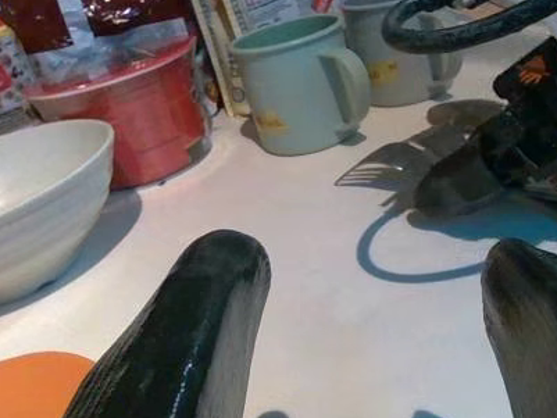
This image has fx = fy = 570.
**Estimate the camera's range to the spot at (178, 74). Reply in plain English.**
Relative to the camera, the spot at (178, 74) sits at a depth of 40.8 centimetres.

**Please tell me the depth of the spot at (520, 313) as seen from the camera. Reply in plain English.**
Judging by eye, the spot at (520, 313) is 8.5 centimetres from the camera.

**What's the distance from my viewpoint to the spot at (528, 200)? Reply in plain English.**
From where the picture was taken, the spot at (528, 200) is about 26.8 centimetres away.

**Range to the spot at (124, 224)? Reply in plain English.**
The distance between the lens and the spot at (124, 224) is 38.0 centimetres.

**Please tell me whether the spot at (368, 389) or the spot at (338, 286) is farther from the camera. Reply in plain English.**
Looking at the spot at (368, 389) and the spot at (338, 286), the one further back is the spot at (338, 286).

